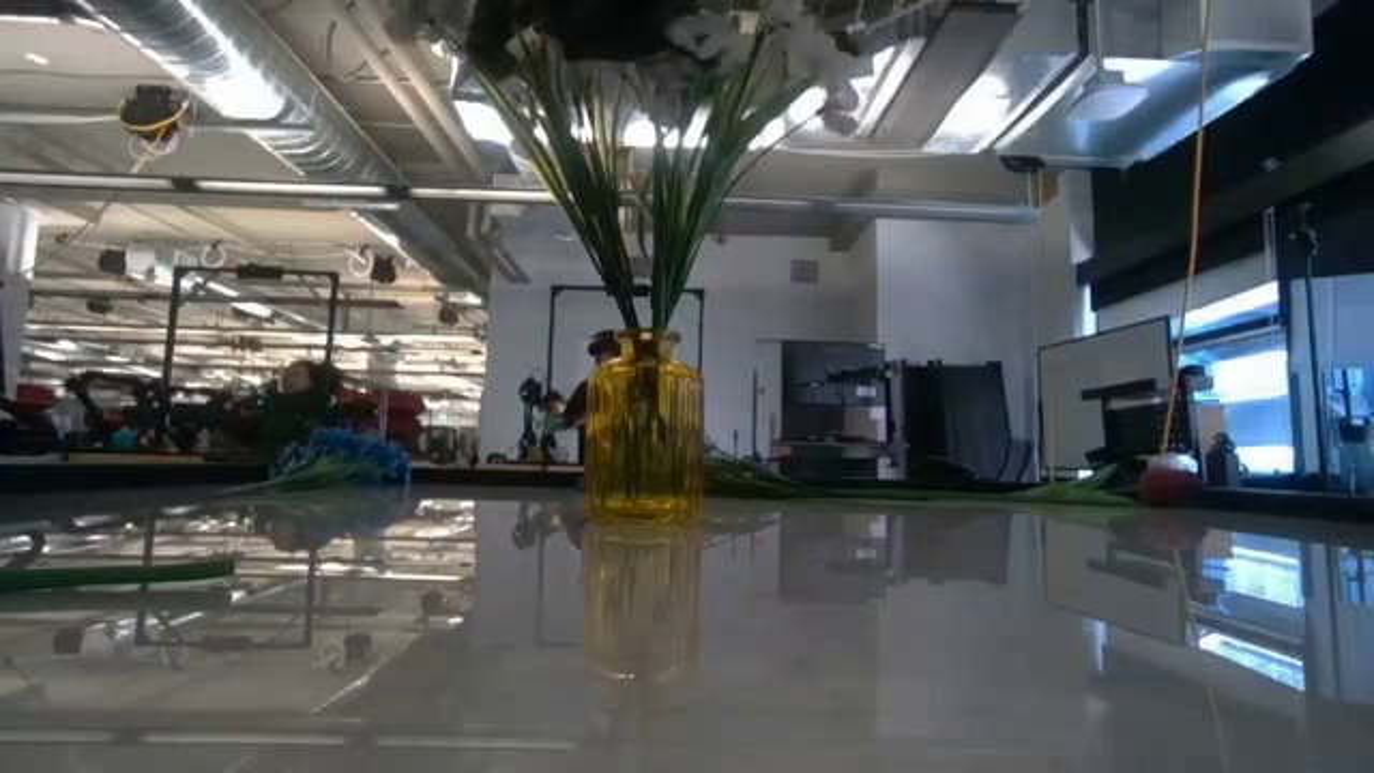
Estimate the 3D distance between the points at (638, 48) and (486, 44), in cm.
7.9
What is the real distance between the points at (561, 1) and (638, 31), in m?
0.037
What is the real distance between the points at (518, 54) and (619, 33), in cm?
5.5
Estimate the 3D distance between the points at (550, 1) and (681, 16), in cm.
6.6
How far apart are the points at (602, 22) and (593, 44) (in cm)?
1.2
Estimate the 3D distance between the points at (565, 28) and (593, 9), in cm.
1.6
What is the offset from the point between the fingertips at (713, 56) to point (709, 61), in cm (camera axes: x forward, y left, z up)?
-0.8, 0.3, -0.6
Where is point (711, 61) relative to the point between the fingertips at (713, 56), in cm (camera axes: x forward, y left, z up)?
-0.9, 0.1, -0.6
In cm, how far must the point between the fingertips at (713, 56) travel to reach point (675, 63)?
2.6
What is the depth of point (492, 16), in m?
0.352
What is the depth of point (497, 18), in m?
0.350
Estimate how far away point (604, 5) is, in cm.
34.1
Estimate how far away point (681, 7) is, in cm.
34.5
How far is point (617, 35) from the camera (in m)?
0.344
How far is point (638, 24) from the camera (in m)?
0.321
